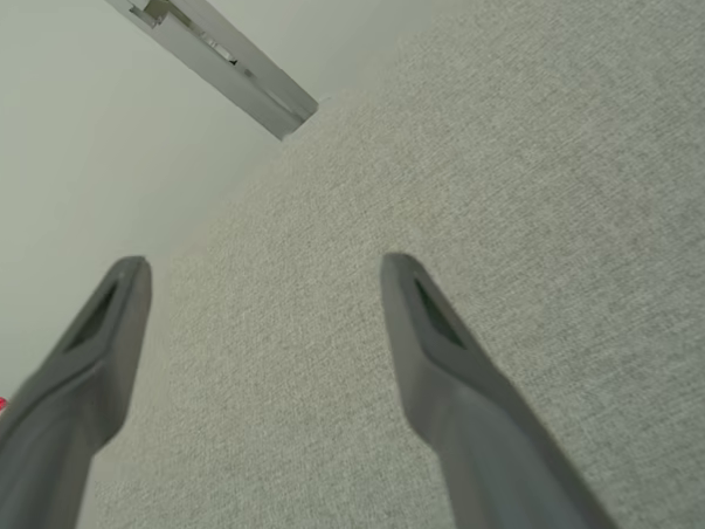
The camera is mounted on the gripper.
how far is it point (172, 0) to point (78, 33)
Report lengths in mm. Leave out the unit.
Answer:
129
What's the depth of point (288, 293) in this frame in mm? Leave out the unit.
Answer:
327
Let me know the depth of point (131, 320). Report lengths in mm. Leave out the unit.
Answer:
91
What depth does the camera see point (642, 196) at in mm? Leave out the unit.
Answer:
215
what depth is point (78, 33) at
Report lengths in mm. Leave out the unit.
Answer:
663
